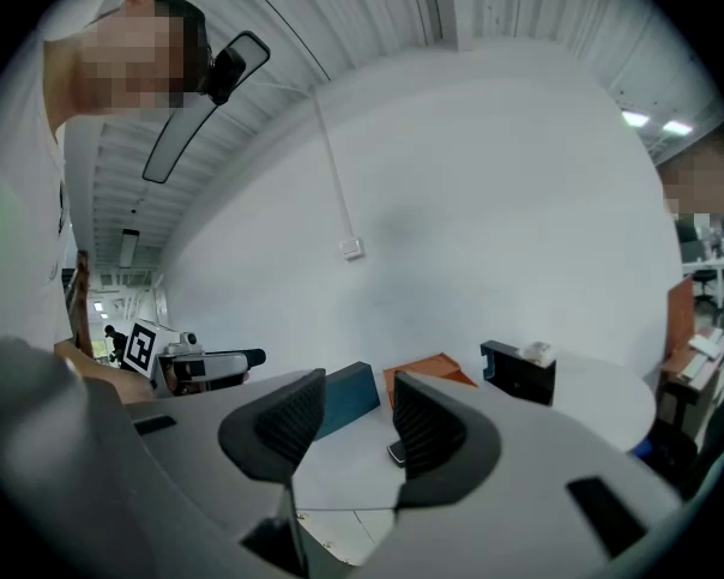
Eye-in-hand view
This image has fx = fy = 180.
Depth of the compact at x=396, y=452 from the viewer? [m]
The camera is 0.318 meters from the compact at x=396, y=452.

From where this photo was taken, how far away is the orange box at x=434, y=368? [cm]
Around 56.1 centimeters.

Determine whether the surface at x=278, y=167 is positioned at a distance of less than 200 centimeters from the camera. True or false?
True

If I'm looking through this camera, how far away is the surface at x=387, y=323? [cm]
Its depth is about 74.2 centimeters.

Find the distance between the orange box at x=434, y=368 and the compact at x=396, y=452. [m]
approx 0.310 meters

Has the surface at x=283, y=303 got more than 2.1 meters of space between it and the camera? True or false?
False

